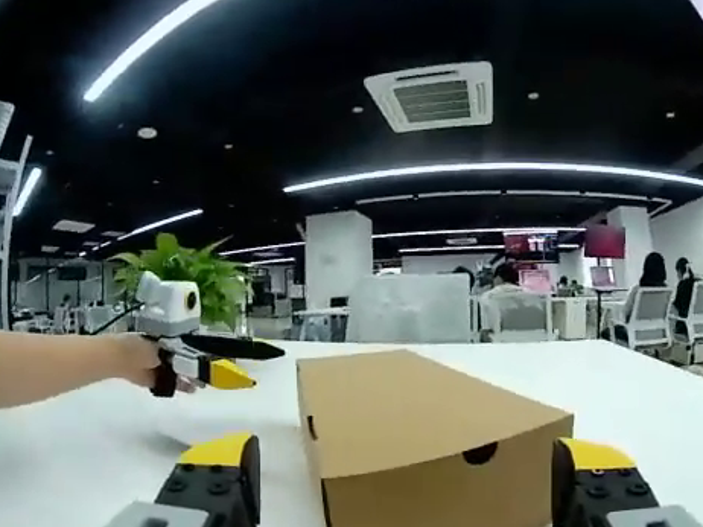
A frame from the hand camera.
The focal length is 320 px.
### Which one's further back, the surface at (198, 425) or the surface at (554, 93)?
The surface at (554, 93).

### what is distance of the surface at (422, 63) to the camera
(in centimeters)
~214.2 cm.

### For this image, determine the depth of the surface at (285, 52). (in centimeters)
~211.0 cm.

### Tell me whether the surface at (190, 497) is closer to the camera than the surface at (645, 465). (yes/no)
Yes.

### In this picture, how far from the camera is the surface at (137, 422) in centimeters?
~27.7 cm.

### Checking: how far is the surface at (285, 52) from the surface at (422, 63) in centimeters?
~107.4 cm.

